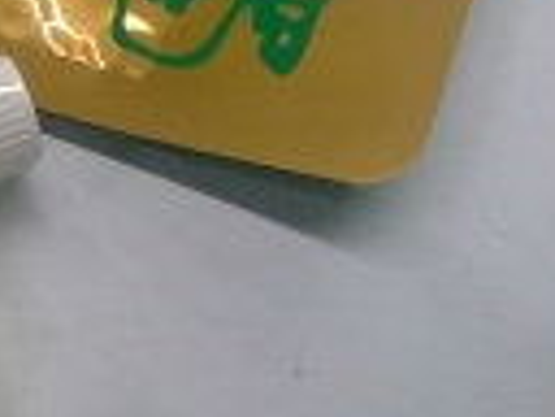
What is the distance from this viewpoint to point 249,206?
0.165 m

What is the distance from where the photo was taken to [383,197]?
17.0 cm

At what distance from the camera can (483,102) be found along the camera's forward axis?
0.610ft

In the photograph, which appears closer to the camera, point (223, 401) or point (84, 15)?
point (223, 401)

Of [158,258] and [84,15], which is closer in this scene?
[158,258]

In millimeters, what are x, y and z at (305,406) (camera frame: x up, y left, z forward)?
(-30, -4, 147)

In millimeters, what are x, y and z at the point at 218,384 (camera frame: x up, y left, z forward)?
(-27, 9, 147)

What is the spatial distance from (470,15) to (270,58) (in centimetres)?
4.7

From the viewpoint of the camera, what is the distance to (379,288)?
0.160 m

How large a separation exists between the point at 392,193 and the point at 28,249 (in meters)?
0.064

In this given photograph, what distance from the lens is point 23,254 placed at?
15.4cm

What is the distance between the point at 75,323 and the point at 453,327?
6.0 centimetres

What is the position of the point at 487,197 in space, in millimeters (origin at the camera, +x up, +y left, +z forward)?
(2, -35, 174)

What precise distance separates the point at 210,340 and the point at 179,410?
0.50 inches

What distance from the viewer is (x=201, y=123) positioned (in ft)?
0.542

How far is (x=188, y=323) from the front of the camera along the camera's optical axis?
0.496 feet

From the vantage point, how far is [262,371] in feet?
0.489

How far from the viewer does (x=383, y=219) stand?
16.8cm

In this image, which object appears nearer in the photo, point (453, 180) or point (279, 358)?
point (279, 358)

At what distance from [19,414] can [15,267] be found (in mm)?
26

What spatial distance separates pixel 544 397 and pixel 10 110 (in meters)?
0.094
